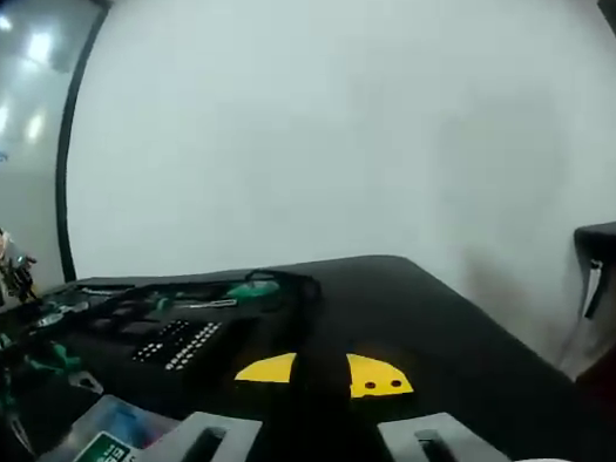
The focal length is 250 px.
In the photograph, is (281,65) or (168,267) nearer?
(281,65)

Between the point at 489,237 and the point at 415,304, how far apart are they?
513 millimetres

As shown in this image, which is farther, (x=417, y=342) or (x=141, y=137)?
(x=141, y=137)

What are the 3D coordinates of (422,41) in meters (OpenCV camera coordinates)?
(0.300, -0.527, 0.477)

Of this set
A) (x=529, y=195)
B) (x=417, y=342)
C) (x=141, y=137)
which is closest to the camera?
(x=417, y=342)

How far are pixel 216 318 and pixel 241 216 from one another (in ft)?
1.30

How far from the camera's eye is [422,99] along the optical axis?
50.3cm

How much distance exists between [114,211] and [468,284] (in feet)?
3.55

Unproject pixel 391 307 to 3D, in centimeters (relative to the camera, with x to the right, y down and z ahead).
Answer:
(6.5, 6.0, 18.1)

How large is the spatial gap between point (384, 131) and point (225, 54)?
1.616 feet

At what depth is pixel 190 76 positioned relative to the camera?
56.2 cm

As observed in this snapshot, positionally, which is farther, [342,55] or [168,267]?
[168,267]

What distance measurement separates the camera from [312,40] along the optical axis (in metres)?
0.52

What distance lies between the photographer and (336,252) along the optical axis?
0.57 metres

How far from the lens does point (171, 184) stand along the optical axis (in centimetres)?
59.8

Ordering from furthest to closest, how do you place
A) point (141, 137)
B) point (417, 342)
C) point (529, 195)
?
point (141, 137), point (529, 195), point (417, 342)

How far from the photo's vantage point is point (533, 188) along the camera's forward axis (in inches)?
18.85

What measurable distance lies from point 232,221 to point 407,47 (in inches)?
25.54

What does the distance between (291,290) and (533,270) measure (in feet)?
2.40

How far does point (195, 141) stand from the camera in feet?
1.90

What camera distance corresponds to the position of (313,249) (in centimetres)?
57.3

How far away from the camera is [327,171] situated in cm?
55.2

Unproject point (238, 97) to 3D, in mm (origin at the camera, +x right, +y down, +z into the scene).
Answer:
(-181, -342, 554)
